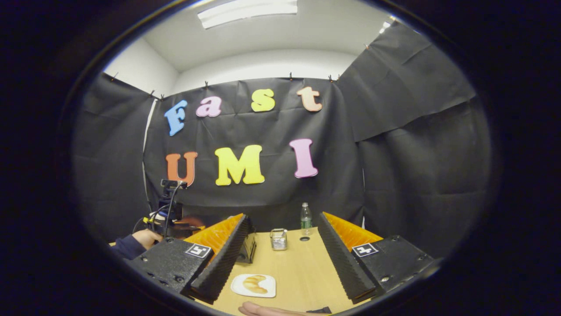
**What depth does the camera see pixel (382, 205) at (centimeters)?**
71 centimeters.

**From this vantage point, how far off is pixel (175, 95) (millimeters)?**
1004 millimeters.

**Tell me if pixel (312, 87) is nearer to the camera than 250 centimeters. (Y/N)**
Y.

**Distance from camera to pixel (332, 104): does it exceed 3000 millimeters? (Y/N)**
N.

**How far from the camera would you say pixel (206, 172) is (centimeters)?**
93 centimeters.

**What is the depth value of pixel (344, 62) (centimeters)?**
134 centimeters.

